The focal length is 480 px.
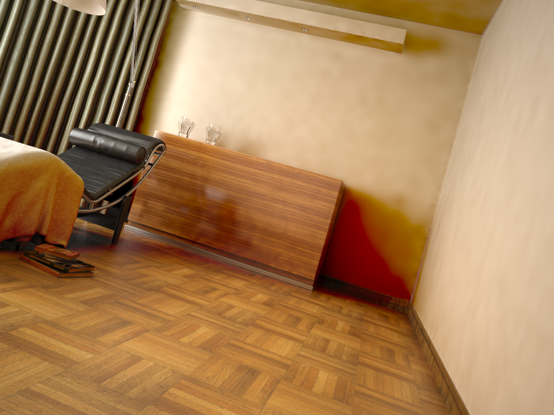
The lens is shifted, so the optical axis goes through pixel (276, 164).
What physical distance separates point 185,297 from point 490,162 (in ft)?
5.49

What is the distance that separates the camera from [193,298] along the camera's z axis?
2.45m

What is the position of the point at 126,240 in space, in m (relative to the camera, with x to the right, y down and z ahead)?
(-1.12, 0.57, 3.55)

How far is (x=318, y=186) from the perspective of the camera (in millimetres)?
3813

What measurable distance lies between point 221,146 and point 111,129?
1.14 meters

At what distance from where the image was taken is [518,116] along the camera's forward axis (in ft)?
6.78

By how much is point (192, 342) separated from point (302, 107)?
2899mm

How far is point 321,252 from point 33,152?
2205mm

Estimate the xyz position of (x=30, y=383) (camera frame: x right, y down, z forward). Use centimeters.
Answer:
(-61, 54, 118)

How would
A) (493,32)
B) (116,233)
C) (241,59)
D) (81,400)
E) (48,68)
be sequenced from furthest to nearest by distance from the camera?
(241,59) → (48,68) → (493,32) → (116,233) → (81,400)

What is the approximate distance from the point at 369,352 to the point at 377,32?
8.90 feet

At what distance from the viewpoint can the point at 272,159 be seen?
4375mm

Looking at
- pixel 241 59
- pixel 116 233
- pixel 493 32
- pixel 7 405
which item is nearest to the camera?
pixel 7 405

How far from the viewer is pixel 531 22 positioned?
2321mm

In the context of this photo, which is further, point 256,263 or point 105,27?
point 105,27

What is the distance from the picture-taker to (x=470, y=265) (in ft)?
7.21

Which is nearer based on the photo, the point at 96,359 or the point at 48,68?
the point at 96,359

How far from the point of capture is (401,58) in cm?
426

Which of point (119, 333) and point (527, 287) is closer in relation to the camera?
point (527, 287)

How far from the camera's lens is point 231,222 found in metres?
3.91

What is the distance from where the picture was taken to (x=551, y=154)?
1501 millimetres

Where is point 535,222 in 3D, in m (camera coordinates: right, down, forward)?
(0.80, 0.18, 1.47)

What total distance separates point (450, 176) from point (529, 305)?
8.18ft
